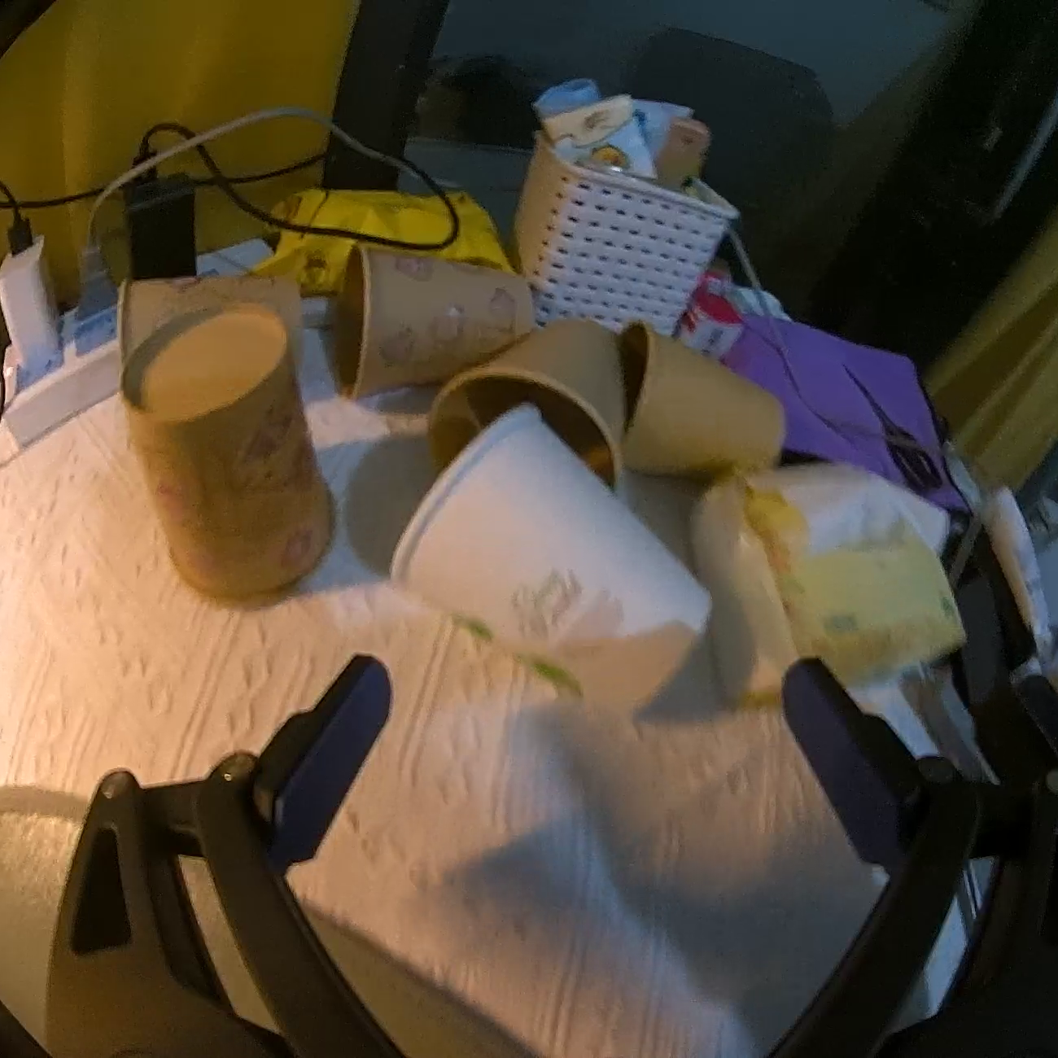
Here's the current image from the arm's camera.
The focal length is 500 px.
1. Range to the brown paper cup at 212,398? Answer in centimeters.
9.5 cm.
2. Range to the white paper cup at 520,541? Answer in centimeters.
13.0 cm.
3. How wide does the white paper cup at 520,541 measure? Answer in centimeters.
5.5 cm.
